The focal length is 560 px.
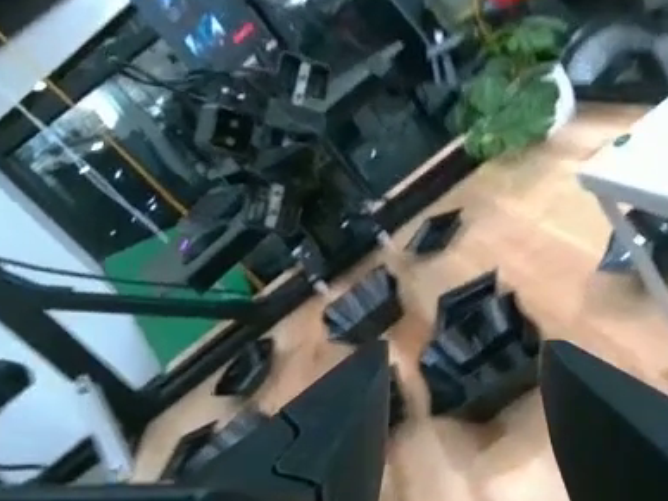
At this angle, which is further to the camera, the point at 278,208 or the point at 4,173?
the point at 4,173

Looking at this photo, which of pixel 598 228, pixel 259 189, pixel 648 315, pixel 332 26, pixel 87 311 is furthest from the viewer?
pixel 332 26

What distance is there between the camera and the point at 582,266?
42.0 centimetres

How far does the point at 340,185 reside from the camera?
786mm

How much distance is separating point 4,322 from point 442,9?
3007mm

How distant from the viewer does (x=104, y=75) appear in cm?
369.3

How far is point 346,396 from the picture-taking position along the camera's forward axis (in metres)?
0.079

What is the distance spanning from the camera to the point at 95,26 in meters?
3.612

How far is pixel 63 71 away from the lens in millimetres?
3673

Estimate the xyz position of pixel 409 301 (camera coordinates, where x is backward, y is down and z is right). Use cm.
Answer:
(-57.5, 5.3, 8.0)

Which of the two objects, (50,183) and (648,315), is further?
(50,183)

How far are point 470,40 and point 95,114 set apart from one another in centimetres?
233.2

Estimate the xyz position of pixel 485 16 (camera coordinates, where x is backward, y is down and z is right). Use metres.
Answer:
(-2.484, -1.062, 0.691)

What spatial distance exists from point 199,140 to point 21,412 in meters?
3.589

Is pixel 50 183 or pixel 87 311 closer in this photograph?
pixel 87 311

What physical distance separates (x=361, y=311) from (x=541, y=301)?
7.71 inches

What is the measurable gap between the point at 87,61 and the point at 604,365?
405.1 centimetres

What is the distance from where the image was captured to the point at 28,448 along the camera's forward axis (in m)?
3.539

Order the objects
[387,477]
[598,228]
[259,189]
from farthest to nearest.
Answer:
[259,189] > [598,228] > [387,477]

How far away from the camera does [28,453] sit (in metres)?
3.533

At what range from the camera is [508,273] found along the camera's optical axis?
489 mm

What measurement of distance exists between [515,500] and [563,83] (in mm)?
513

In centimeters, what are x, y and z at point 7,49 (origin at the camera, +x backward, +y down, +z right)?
(-355.6, -115.3, -184.6)
